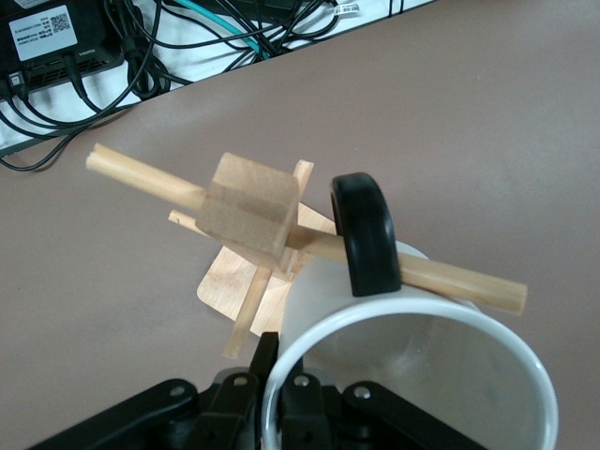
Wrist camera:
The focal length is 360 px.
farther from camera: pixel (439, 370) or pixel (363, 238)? Pixel (439, 370)
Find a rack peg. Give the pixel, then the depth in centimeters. (459, 281), 12.6cm
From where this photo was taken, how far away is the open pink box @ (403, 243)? Not in view
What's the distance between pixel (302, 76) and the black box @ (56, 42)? 30.7cm
